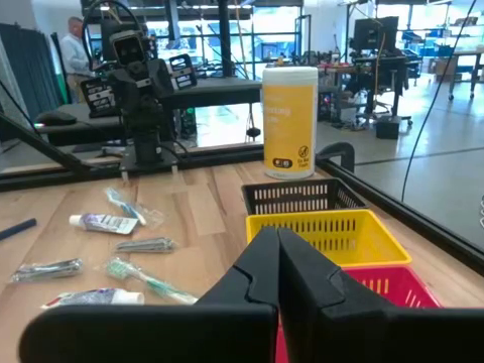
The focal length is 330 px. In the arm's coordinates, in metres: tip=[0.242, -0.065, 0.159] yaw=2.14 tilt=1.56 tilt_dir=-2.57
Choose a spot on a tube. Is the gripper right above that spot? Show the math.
Tube: pixel (94, 222)
Where the gripper would land: below the image
Gap right in the image ≈ -0.248 m
Gap up in the image ≈ 0.336 m
Image right, in the arm's axes = (cos(yaw), sin(yaw)) = (cos(2.14), sin(2.14)) = (-0.539, 0.842)
Image up, in the arm's axes = (-sin(yaw), cos(yaw)) = (-0.842, -0.539)
Move = gap right × image right + gap up × image up = -0.248 × (-0.539, 0.842) + 0.336 × (-0.842, -0.539) = (-0.149, -0.390) m
Goal = tip + move = (0.242, -0.065) + (-0.149, -0.390) = (0.093, -0.455) m
Distance to move = √((-0.149)² + (-0.390)²) = 0.417 m
Lined up (within 0.02 m)? 0.417 ≥ 0.02, so no
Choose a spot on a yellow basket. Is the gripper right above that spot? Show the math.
Yellow basket: pixel (347, 233)
Where the gripper would land: below the image
Gap right in the image ≈ 0.105 m
Gap up in the image ≈ 0.261 m
Image right, in the arm's axes = (cos(yaw), sin(yaw)) = (cos(2.14), sin(2.14)) = (-0.539, 0.842)
Image up, in the arm's axes = (-sin(yaw), cos(yaw)) = (-0.842, -0.539)
Move = gap right × image right + gap up × image up = 0.105 × (-0.539, 0.842) + 0.261 × (-0.842, -0.539) = (-0.276, -0.052) m
Goal = tip + move = (0.242, -0.065) + (-0.276, -0.052) = (-0.034, -0.117) m
Distance to move = √((-0.276)² + (-0.052)²) = 0.281 m
Lined up (within 0.02 m)? 0.281 ≥ 0.02, so no
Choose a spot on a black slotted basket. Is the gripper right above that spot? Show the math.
Black slotted basket: pixel (323, 195)
Where the gripper would land: below the image
Gap right in the image ≈ 0.100 m
Gap up in the image ≈ 0.382 m
Image right, in the arm's axes = (cos(yaw), sin(yaw)) = (cos(2.14), sin(2.14)) = (-0.539, 0.842)
Image up, in the arm's axes = (-sin(yaw), cos(yaw)) = (-0.842, -0.539)
Move = gap right × image right + gap up × image up = 0.100 × (-0.539, 0.842) + 0.382 × (-0.842, -0.539) = (-0.376, -0.122) m
Goal = tip + move = (0.242, -0.065) + (-0.376, -0.122) = (-0.134, -0.187) m
Distance to move = √((-0.376)² + (-0.122)²) = 0.395 m
Lined up (within 0.02 m)? 0.395 ≥ 0.02, so no
